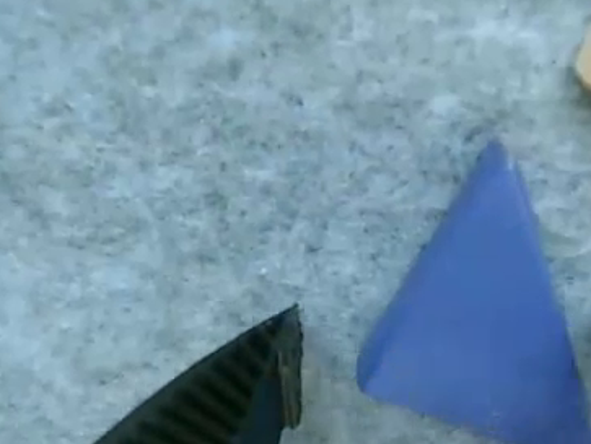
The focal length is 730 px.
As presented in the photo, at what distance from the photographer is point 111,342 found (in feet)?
0.42

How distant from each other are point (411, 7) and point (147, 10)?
35 millimetres

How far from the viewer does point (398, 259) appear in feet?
0.38

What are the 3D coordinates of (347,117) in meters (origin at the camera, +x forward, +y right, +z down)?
(0.105, 0.007, -0.015)

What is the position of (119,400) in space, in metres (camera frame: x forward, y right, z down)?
(0.135, -0.032, 0.033)

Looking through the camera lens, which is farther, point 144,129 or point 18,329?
point 18,329

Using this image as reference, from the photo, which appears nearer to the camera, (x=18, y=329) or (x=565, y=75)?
(x=565, y=75)

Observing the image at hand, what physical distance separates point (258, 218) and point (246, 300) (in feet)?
0.05

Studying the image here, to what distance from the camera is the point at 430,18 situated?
9.7 cm

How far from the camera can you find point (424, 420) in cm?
13.3

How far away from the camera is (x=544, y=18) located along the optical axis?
96 mm

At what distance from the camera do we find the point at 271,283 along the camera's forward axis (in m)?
0.12

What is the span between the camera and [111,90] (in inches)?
4.16

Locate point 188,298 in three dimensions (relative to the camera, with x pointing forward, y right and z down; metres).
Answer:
(0.123, -0.018, 0.013)

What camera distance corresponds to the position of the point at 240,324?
12.5cm

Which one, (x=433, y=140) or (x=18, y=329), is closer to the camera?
(x=433, y=140)

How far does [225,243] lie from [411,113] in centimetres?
3.6

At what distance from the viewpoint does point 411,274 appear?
0.12 meters

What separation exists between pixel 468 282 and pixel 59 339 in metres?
0.07

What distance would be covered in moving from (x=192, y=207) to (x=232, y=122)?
16mm
